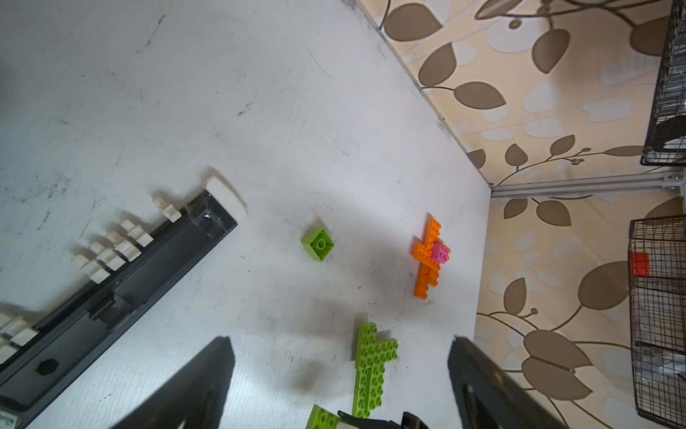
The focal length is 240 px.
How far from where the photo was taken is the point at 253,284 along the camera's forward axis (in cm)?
28.0

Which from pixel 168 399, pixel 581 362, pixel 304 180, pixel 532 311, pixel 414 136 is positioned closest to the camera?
pixel 168 399

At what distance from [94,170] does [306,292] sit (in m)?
0.243

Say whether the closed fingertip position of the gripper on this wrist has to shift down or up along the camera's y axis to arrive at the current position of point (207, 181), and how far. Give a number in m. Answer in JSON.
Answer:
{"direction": "up", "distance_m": 0.081}

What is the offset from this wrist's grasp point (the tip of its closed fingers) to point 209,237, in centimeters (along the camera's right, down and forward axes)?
(-13.1, -2.9, 14.1)

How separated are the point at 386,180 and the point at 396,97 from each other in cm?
15.7

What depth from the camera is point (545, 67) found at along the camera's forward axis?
443mm

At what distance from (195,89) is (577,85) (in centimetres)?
64.5

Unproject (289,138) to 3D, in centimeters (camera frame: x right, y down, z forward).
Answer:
(-6.8, -9.2, 31.2)

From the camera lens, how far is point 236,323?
0.267 meters

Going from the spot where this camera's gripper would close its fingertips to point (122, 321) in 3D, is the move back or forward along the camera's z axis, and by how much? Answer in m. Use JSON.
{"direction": "forward", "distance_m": 0.101}

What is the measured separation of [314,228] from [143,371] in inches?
8.57

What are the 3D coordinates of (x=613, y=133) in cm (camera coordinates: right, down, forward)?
(60.1, -16.6, 52.6)

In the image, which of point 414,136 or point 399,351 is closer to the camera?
point 399,351

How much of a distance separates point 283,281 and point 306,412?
0.576 ft

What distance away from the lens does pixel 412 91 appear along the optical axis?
50.1 centimetres

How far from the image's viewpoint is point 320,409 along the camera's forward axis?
0.287 metres

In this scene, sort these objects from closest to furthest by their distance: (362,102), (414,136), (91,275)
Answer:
(91,275) < (362,102) < (414,136)

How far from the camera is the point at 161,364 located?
22.3 centimetres

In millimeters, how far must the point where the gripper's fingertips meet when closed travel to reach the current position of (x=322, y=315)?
265

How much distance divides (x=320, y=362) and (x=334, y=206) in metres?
0.211

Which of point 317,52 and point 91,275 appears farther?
point 317,52

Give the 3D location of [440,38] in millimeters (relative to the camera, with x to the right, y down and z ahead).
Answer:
(186, -308, 447)

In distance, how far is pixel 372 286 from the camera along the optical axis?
415 mm

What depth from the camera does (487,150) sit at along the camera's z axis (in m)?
0.687

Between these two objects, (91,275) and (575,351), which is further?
(575,351)

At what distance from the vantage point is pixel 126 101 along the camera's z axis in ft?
0.685
